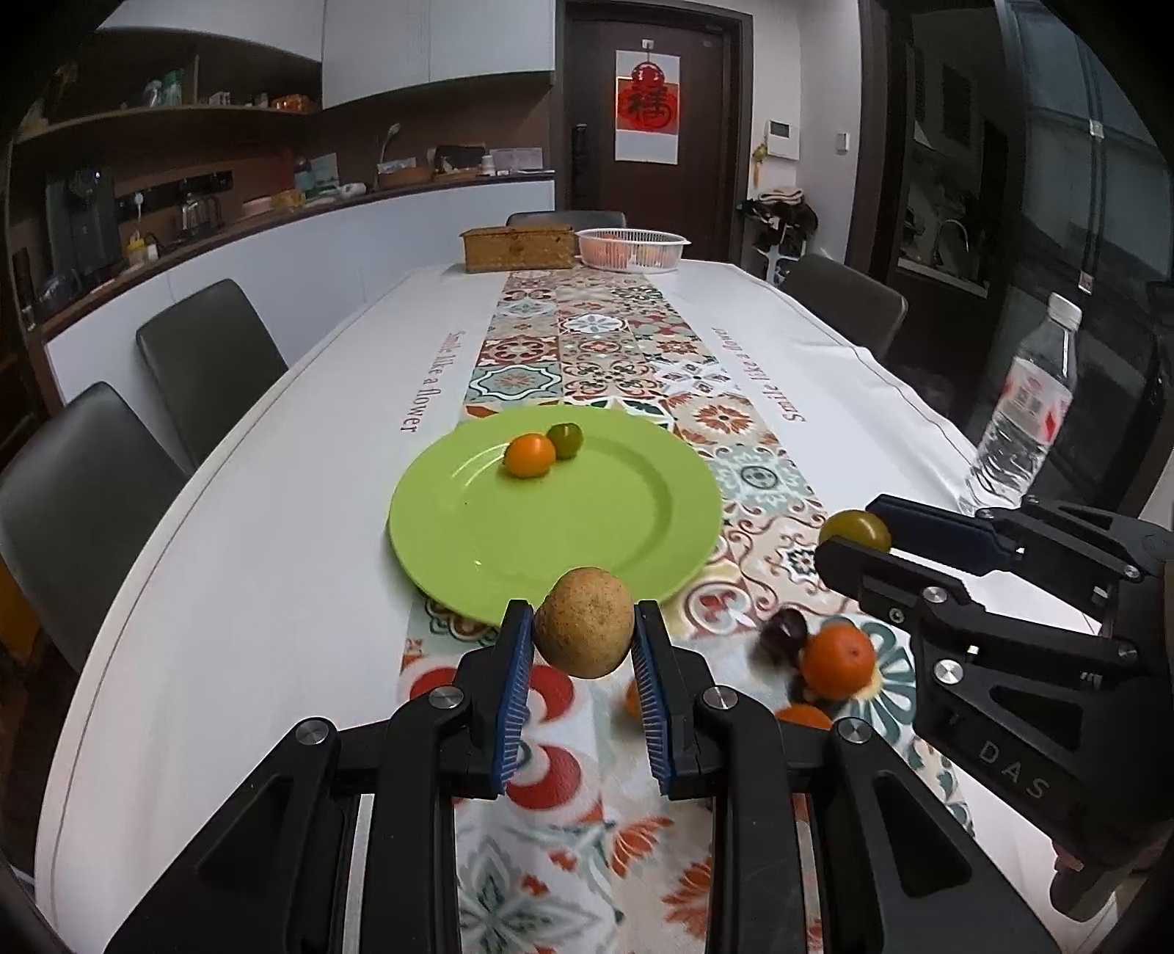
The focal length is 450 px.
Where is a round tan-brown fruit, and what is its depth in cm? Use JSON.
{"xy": [584, 632], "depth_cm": 10.1}
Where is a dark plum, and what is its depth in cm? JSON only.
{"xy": [786, 630], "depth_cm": 20.8}
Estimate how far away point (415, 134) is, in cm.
148.5
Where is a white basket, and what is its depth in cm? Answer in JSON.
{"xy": [632, 250], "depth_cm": 88.6}
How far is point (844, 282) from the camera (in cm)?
67.2
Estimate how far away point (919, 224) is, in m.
1.692
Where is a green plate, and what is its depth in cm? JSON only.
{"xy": [514, 536], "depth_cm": 28.2}
